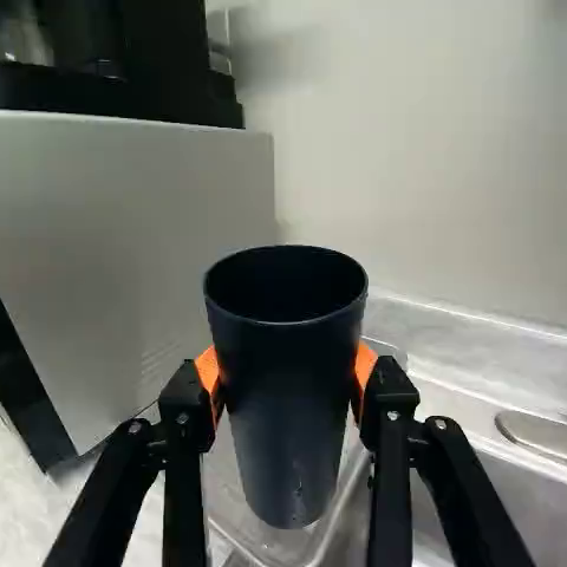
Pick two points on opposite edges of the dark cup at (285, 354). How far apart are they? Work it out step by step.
Actual span ~ 15.1 cm
Endpoints: (285, 246), (285, 527)
Span in pixels = 527 - 246 = 281 px
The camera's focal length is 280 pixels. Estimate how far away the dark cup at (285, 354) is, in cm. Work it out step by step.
Depth = focal length * actual span / span in pixels = 280 * 15.1 / 281 = 15.0 cm
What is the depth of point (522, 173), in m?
0.323
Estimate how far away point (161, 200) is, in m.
0.279
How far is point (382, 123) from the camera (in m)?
0.382
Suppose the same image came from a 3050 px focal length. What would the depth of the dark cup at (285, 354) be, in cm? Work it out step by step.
Depth = focal length * actual span / span in pixels = 3050 * 15.1 / 281 = 163.9 cm
